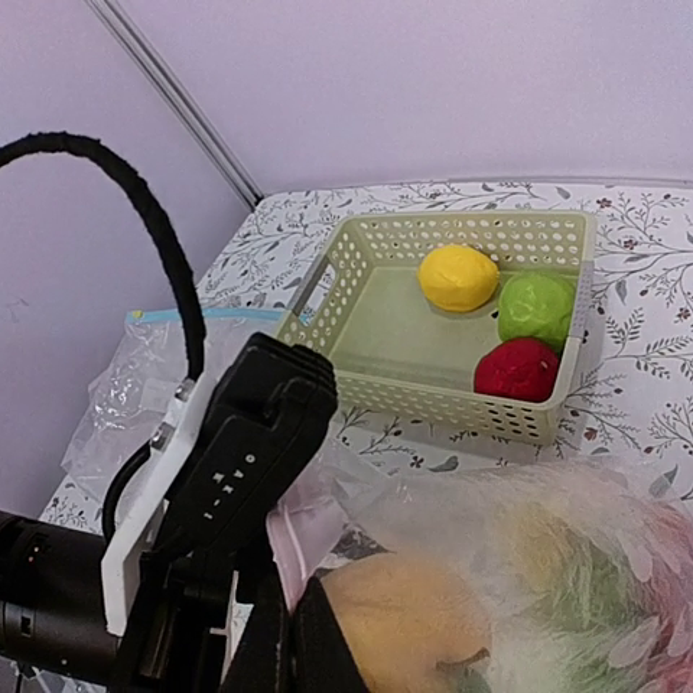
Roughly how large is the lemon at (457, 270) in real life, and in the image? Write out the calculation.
Actual size ≈ 6.8 cm
Edges: (457, 244), (457, 312)
Size in the image = 312 − 244 = 68 px
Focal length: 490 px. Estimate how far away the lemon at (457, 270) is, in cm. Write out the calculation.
Distance from the camera = focal length × actual size ÷ size in the image = 490 × 6.8 ÷ 68 = 49.0 cm
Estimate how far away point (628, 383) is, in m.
0.35
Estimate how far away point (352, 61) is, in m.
0.57
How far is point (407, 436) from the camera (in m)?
0.44
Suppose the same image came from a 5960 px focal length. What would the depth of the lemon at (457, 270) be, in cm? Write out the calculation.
Distance from the camera = focal length × actual size ÷ size in the image = 5960 × 6.8 ÷ 68 = 596.0 cm
